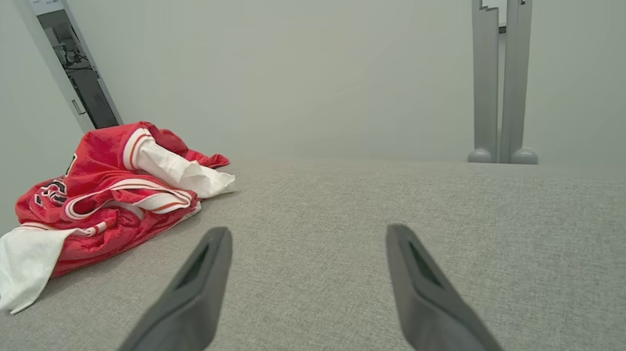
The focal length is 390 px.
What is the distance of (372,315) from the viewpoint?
0.239m

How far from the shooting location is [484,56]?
0.634m

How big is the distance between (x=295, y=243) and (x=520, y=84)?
496mm

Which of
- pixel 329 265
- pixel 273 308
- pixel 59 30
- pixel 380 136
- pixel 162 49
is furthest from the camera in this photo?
pixel 59 30

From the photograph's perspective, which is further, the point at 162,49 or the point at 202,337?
the point at 162,49

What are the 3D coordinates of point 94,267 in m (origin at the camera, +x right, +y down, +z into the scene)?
(-0.222, 0.093, 0.374)

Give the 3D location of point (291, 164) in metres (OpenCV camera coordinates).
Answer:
(-0.028, -0.013, 0.507)

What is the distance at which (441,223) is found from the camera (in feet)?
1.016

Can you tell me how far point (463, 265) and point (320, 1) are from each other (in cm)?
59.2

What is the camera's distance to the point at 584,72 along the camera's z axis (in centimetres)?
57.9

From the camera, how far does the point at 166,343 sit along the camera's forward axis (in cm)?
6.8

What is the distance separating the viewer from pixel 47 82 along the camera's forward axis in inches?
32.37

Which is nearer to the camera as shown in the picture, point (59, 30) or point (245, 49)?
point (245, 49)

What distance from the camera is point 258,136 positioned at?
0.933 meters

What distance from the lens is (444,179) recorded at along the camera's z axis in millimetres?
384

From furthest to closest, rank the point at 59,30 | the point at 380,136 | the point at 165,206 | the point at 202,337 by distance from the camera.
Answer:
the point at 59,30 > the point at 380,136 > the point at 165,206 > the point at 202,337

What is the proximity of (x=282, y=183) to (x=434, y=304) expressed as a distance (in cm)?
37.5

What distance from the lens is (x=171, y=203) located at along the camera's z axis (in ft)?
1.263

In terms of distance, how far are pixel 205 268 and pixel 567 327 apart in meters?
0.208

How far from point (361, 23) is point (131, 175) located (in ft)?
1.574

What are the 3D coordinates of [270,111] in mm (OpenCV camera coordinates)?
(-95, -144, 879)

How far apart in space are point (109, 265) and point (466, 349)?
383 mm

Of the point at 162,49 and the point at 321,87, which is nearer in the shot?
the point at 321,87
